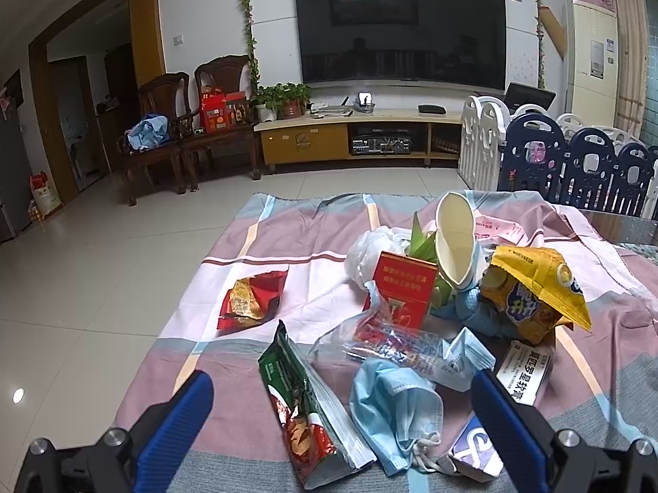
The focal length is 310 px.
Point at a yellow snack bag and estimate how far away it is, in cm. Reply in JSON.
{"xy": [532, 286], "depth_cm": 21.1}
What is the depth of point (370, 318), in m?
0.224
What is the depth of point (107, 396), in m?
0.818
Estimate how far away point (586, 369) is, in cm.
24.1
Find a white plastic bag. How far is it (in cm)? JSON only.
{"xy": [365, 252], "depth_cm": 34.1}
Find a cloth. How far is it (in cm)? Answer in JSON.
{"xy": [150, 132], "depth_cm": 196.2}
